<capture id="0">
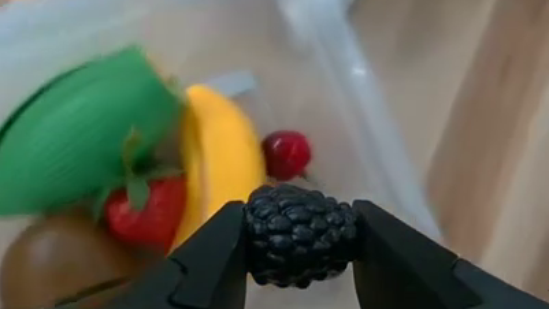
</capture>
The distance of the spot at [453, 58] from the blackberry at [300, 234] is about 18.9 centimetres.
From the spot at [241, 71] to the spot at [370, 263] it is 15.2 centimetres.
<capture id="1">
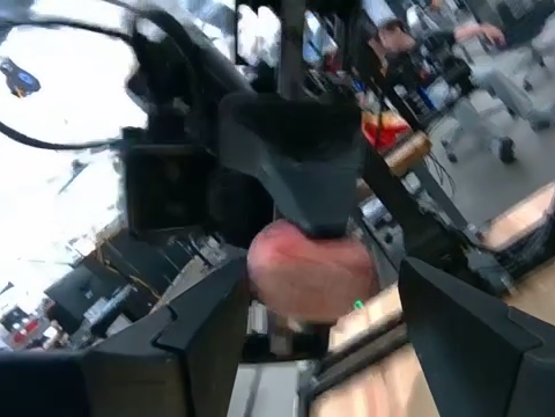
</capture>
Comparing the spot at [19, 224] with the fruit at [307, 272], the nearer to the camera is the fruit at [307, 272].
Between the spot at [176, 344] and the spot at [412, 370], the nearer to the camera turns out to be the spot at [176, 344].
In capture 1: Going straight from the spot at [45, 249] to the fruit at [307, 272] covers 495.8 centimetres.
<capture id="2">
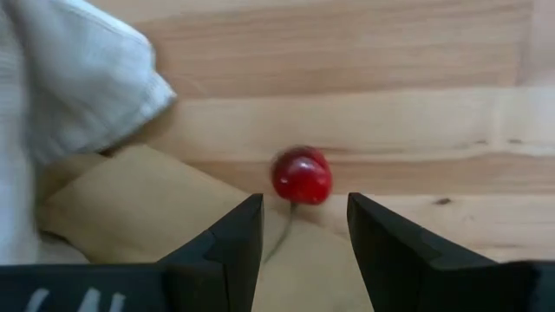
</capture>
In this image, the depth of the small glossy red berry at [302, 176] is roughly 10.8 centimetres.
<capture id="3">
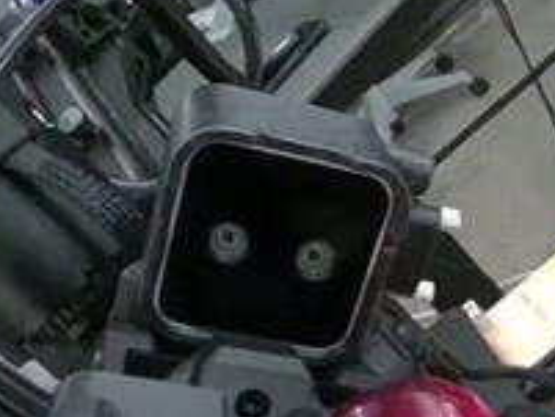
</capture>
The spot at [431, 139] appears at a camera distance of 304.0 centimetres.
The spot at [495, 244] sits 233.4 centimetres from the camera.
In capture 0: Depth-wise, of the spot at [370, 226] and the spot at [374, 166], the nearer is the spot at [370, 226].
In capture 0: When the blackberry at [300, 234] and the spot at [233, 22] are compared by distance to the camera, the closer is the blackberry at [300, 234].
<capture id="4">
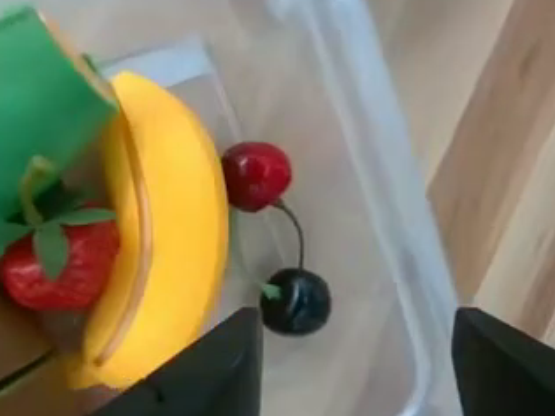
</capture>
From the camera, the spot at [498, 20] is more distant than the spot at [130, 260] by 6.9 centimetres.
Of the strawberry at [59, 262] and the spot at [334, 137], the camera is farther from the spot at [334, 137].
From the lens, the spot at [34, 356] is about 15.6 centimetres away.
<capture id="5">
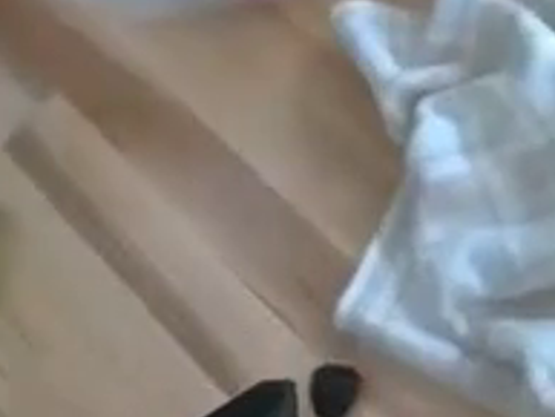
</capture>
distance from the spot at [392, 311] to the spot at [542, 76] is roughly 12.6 centimetres
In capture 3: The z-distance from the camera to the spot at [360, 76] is 98.9 centimetres.
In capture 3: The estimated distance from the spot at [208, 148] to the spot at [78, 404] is 5.3 centimetres.
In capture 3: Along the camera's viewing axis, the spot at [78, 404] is 14.6 centimetres out.
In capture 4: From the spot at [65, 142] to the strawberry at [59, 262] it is 3.1 centimetres.
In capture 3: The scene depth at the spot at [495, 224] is 240.0 centimetres.
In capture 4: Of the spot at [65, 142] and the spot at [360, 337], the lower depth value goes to the spot at [65, 142].
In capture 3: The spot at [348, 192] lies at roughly 17.5 centimetres from the camera.
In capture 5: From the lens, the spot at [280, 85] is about 49.7 centimetres away.
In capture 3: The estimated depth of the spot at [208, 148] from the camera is 17.0 centimetres.
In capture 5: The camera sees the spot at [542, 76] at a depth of 39.5 centimetres.
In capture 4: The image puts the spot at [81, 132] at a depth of 14.9 centimetres.
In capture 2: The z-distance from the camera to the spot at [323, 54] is 10.8 centimetres.
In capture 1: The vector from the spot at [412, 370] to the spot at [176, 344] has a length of 63.9 centimetres.
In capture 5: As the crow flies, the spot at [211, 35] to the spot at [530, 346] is 25.4 centimetres.
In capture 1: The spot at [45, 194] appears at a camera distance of 433.5 centimetres.
